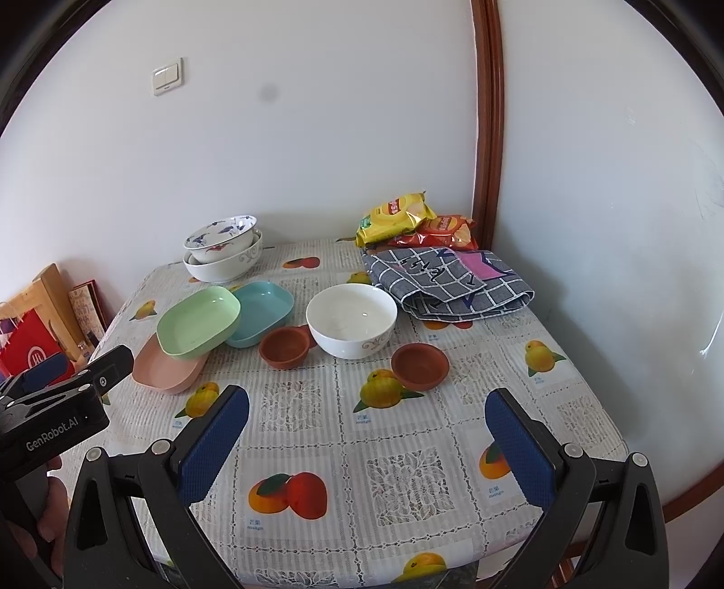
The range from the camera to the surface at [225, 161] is 0.549 m.
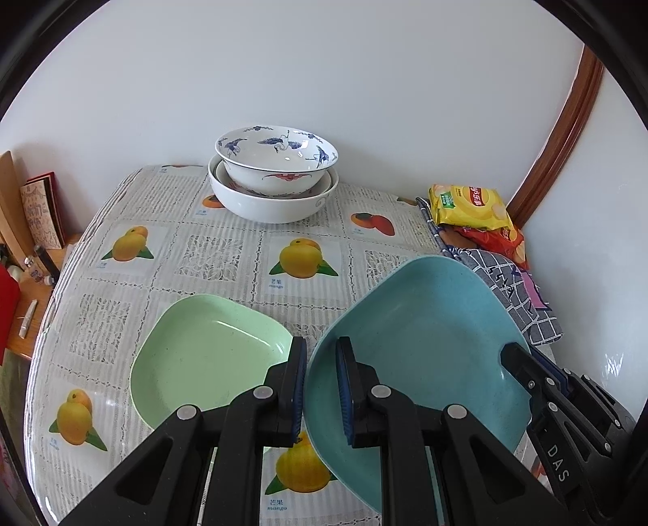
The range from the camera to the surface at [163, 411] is 0.168 m.
